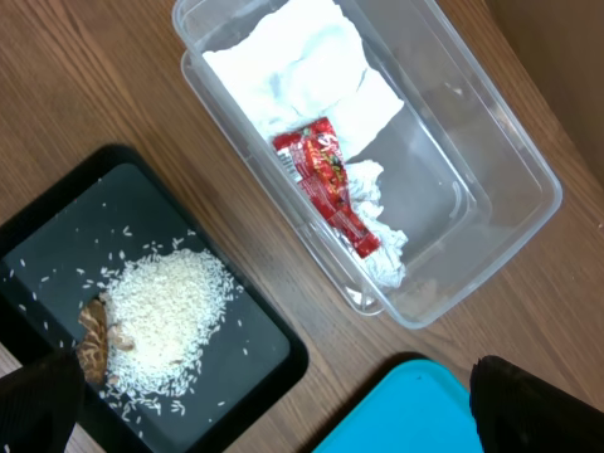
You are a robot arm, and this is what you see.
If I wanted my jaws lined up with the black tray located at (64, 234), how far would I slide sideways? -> 20.0 centimetres to the left.
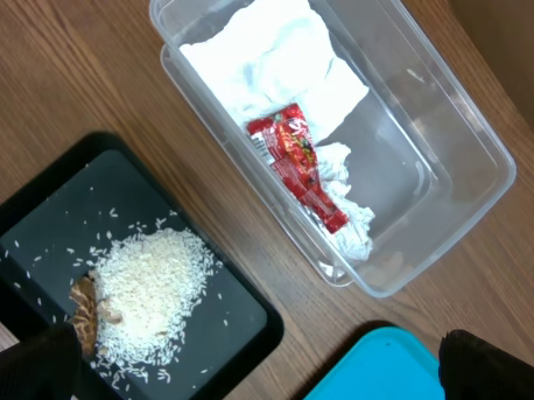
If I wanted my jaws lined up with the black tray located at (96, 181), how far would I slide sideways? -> 16.9 centimetres to the left.
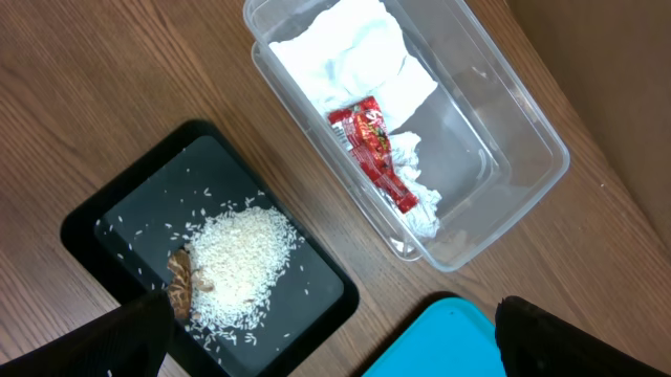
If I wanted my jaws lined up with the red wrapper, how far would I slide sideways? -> 2.2 centimetres to the right.
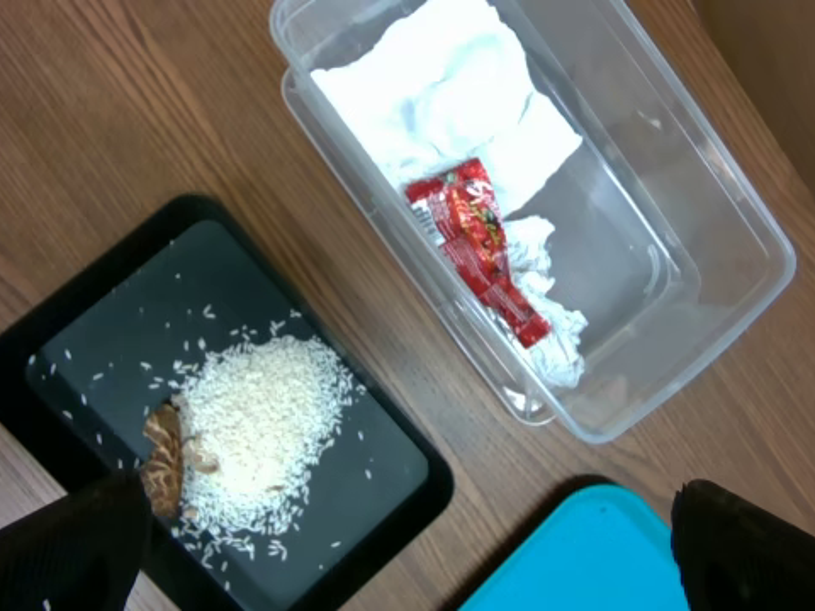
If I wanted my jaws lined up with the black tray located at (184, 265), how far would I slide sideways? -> 16.1 centimetres to the left.
